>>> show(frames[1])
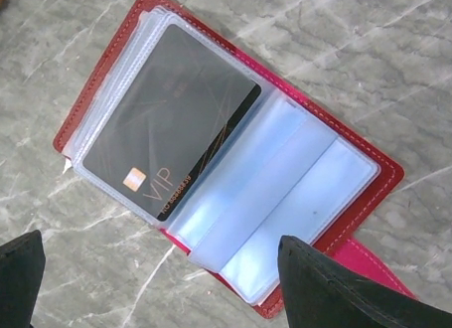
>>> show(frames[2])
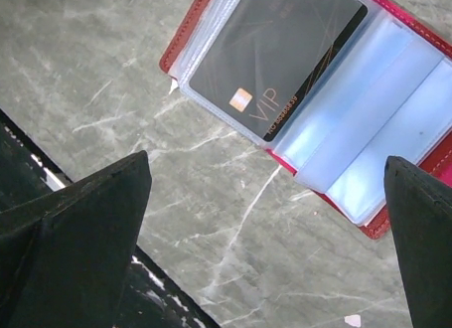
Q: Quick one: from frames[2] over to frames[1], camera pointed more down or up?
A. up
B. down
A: A
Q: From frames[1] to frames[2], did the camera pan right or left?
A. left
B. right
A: A
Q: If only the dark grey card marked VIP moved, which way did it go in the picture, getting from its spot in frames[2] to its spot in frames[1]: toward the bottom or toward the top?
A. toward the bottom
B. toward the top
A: A
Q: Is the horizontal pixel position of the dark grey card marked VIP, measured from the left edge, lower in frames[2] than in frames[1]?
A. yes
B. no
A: B
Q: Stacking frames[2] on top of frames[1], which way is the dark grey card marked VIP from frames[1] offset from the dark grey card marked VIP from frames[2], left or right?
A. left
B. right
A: A
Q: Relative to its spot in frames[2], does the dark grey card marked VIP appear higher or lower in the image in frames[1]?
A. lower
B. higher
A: A
